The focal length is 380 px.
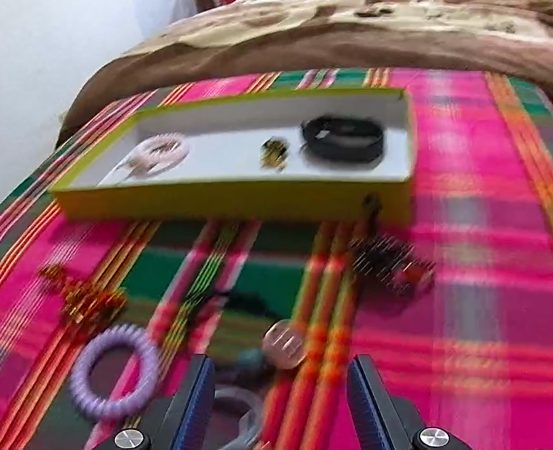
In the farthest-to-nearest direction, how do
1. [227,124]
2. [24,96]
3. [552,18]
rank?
[24,96], [552,18], [227,124]

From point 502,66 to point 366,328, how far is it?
70.1 centimetres

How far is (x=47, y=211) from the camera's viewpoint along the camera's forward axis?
324 mm

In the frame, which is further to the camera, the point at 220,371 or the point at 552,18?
the point at 552,18

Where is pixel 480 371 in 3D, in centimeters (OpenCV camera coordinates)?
(8.7, 6.0, 13.7)

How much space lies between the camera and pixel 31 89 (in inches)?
53.54

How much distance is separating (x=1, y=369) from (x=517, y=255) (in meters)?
0.315

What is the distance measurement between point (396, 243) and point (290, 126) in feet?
0.636

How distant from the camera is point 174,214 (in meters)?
0.256

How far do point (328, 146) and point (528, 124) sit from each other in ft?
0.647

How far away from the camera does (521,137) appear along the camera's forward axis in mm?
271

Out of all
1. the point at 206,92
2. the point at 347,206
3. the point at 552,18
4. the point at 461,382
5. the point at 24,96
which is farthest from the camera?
the point at 24,96

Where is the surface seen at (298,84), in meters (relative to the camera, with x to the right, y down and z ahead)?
(0.026, -0.167, 0.430)

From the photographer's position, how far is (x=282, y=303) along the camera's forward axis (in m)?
0.188

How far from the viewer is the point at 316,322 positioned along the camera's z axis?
17.4 centimetres

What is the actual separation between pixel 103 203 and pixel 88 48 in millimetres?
1830

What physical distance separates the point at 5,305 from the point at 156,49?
851mm

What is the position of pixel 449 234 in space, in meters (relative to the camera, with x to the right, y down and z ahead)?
(0.098, 0.004, 0.202)

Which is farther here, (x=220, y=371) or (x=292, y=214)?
(x=292, y=214)

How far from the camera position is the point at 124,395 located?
15.9 centimetres

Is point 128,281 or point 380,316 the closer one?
point 380,316

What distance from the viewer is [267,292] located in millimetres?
195

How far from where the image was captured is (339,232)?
8.66 inches
